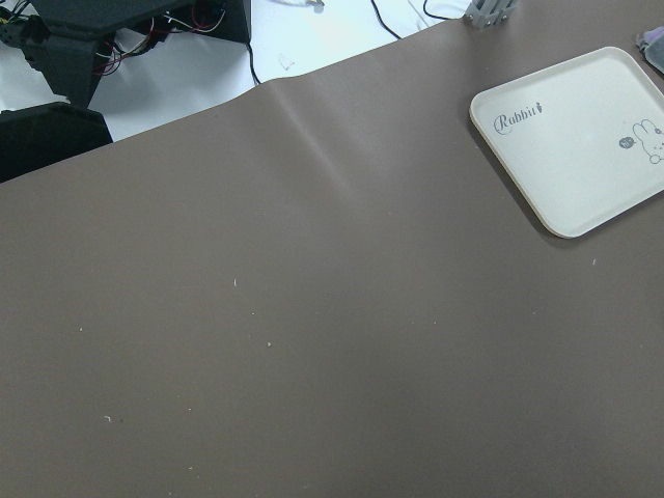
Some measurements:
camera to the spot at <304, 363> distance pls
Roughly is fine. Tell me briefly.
About 47 centimeters.
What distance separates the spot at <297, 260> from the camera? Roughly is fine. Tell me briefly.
I'd estimate 51 centimeters.
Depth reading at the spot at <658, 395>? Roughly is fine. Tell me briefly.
Its depth is about 53 centimeters.
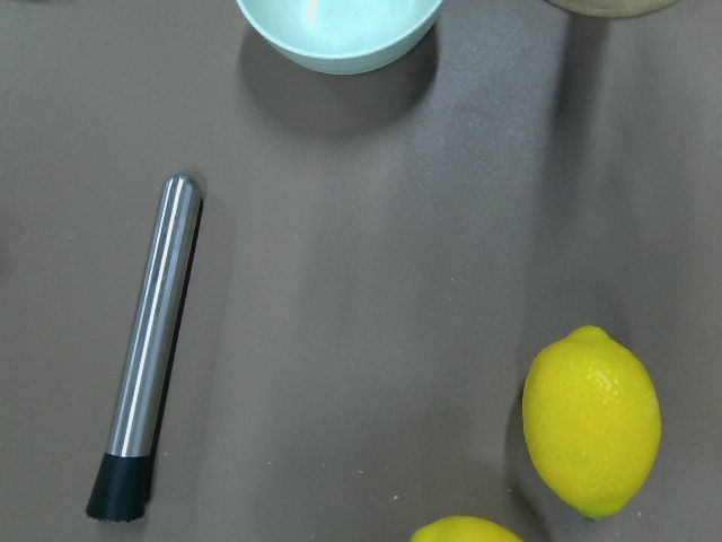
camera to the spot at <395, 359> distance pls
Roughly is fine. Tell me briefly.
About 32 centimeters.
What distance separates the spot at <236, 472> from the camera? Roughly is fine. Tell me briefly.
I'd estimate 31 centimeters.
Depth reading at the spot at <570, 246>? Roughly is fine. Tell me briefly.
Its depth is about 31 centimeters.
